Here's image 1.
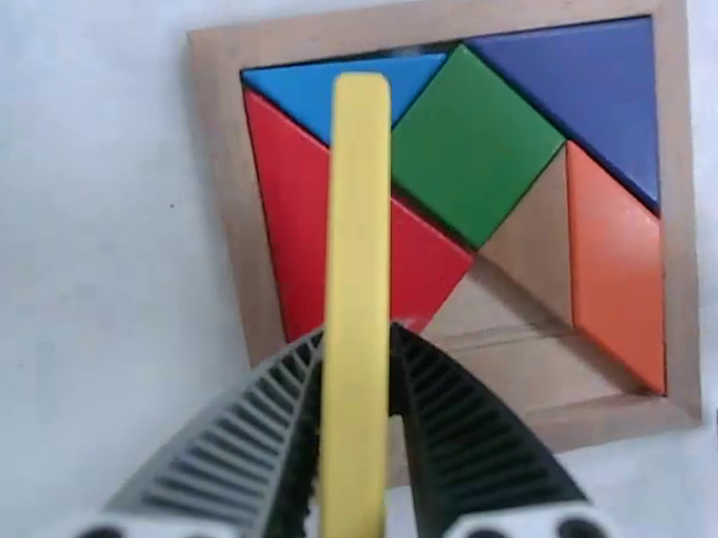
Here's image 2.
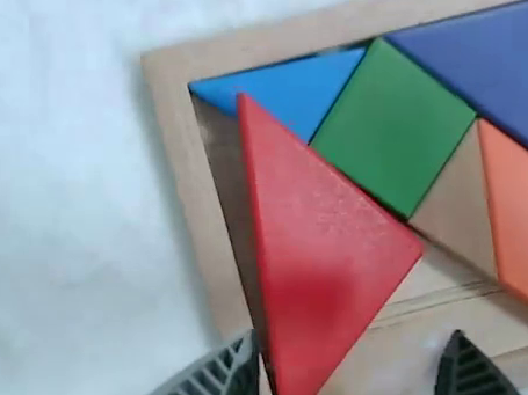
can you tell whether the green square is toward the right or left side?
Right
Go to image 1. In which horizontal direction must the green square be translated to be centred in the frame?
Left
